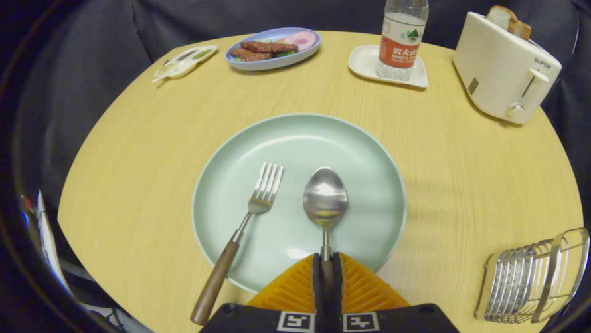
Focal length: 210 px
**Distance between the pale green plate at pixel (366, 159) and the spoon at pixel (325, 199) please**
I get 7.2 centimetres.

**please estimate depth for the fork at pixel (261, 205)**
Roughly 20.7 centimetres from the viewpoint.

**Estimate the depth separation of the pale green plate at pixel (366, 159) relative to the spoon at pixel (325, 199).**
by 3.3 centimetres

